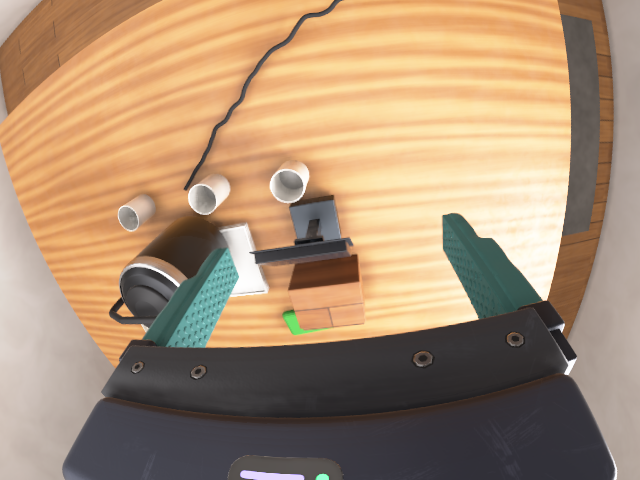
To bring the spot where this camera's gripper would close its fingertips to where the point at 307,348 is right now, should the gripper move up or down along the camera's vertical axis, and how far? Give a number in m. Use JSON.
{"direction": "down", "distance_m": 0.020}

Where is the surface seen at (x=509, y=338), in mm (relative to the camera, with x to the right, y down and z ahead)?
(40, 21, 52)

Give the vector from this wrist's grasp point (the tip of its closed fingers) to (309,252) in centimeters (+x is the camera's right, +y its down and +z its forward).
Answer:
(-2.3, 1.5, 31.3)

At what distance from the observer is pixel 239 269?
767mm

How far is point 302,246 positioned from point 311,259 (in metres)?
0.053

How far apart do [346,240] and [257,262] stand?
0.147 meters

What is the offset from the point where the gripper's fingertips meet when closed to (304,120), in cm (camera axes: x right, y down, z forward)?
(-4.0, -25.5, 44.7)

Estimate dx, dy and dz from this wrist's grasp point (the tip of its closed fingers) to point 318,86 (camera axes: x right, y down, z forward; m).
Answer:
(-0.010, -0.319, 0.411)

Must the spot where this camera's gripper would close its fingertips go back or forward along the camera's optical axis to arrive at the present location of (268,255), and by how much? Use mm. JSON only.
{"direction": "forward", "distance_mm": 323}

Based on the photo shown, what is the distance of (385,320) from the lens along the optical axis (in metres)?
0.833

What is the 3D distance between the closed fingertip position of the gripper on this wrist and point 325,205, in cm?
50.1

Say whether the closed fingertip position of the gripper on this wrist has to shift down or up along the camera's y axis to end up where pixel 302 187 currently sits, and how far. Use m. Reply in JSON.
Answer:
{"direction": "up", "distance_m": 0.120}

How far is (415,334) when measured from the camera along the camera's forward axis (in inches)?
2.41

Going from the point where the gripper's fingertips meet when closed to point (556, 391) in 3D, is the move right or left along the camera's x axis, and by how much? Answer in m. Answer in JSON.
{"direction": "right", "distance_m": 0.035}

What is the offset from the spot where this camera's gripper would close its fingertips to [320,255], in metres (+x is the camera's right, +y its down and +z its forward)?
(-0.006, 0.020, 0.313)

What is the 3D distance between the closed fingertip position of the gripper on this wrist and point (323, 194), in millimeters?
531

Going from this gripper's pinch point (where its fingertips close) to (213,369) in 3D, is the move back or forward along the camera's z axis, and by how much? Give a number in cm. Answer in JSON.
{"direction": "back", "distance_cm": 9.0}

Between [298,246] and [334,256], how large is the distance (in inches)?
3.02

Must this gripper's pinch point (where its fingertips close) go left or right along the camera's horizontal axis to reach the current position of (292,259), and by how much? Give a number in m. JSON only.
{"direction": "left", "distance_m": 0.051}

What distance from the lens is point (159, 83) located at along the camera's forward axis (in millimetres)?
567
